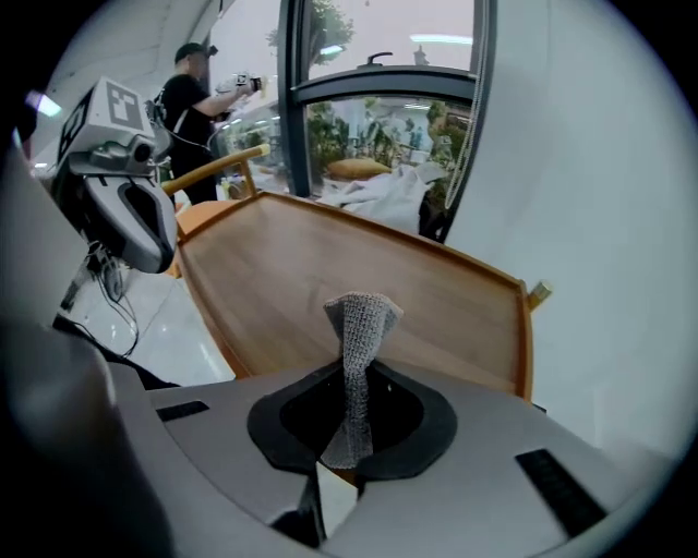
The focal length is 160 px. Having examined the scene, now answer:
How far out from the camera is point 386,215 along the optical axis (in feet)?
1.462

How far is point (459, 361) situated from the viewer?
0.142 m

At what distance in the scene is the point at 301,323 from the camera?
0.579 feet

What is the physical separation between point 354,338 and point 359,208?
1.704ft

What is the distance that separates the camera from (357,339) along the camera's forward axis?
0.089m

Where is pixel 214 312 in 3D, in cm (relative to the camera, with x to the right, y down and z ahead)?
(-19.4, 4.7, 18.1)

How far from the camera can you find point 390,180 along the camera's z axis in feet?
1.818

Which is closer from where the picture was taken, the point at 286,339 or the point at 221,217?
the point at 286,339

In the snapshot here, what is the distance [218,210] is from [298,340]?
0.838 metres

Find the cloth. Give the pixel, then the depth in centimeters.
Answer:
[354,349], 8.9 centimeters

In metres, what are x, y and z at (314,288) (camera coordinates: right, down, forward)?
(-0.055, 0.014, 0.209)

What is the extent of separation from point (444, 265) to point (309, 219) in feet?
0.880

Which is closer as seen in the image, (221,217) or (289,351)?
(289,351)

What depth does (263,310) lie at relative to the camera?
0.187m

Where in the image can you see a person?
(196, 94)

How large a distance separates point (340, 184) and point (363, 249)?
1333 mm

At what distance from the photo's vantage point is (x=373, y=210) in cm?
45.9

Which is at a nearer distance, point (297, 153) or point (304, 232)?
point (304, 232)

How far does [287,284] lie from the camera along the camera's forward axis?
0.698ft
